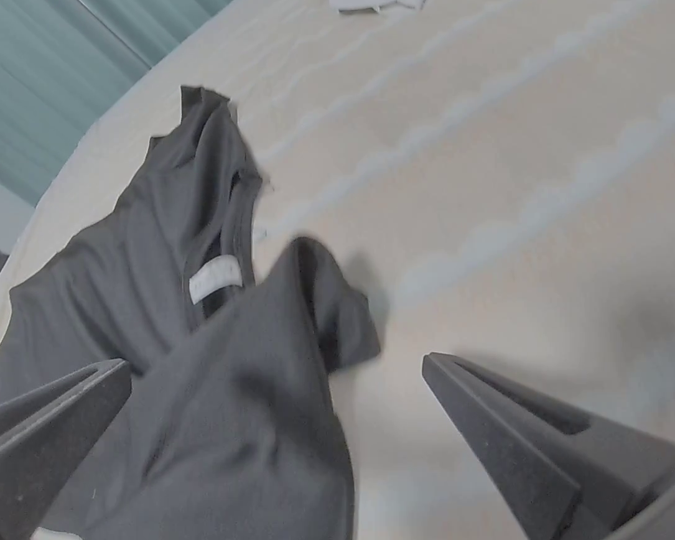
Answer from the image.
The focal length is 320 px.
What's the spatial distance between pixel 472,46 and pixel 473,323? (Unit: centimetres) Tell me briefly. Around 17.9 cm.
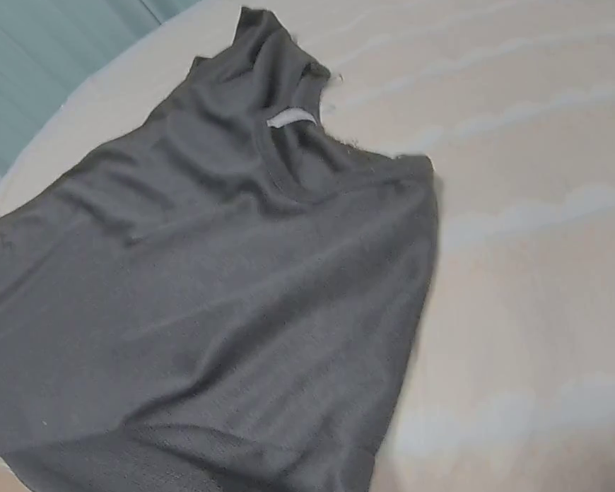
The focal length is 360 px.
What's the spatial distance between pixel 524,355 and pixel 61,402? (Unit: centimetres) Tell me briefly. Around 23.3 cm.
